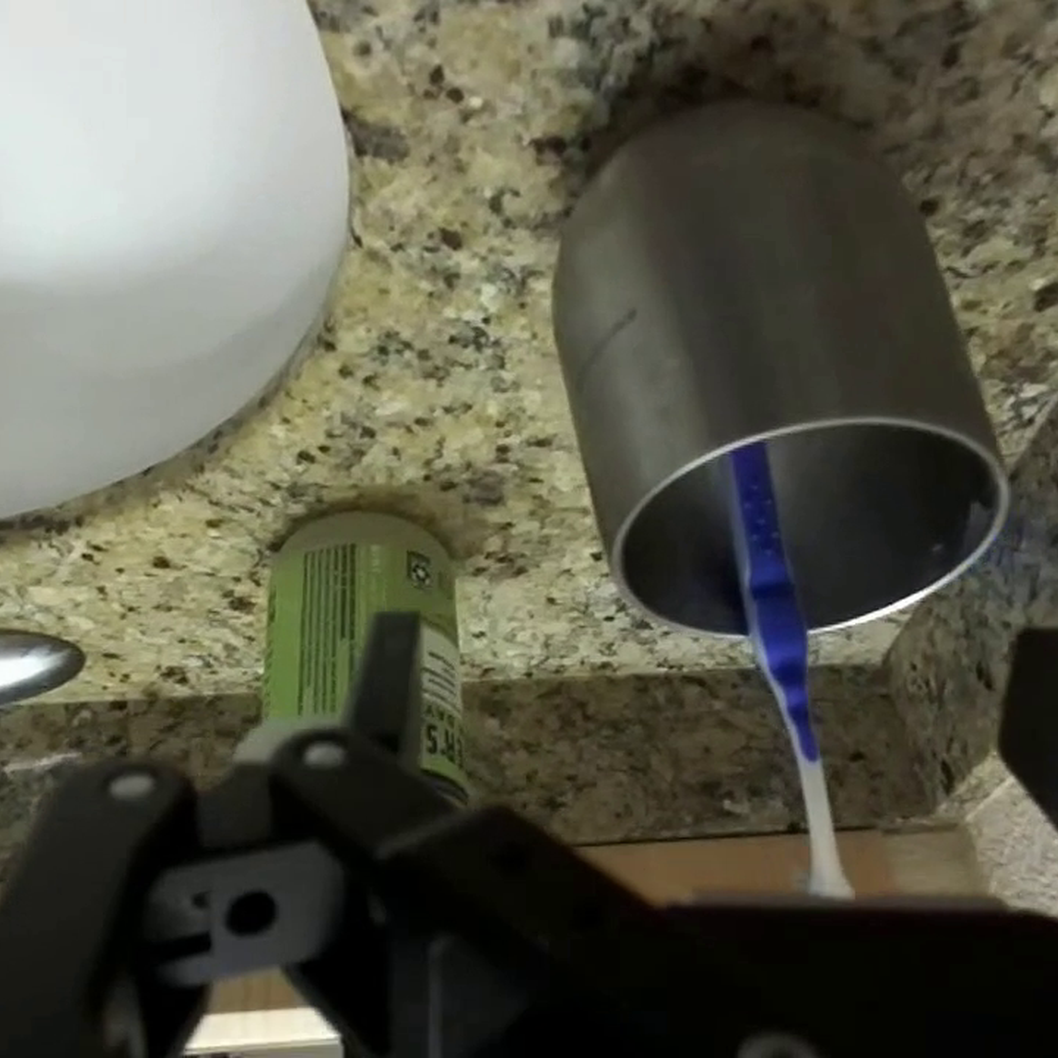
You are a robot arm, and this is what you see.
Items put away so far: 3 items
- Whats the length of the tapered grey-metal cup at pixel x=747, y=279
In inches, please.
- 5 inches.
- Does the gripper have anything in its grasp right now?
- Nothing that can be seen
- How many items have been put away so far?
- 3 items
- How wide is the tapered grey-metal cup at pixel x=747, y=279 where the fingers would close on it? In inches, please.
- 3 inches.
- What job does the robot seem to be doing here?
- Tidying a bathroom counter, perhaps
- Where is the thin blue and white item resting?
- It is standing inside the grey metal cup.
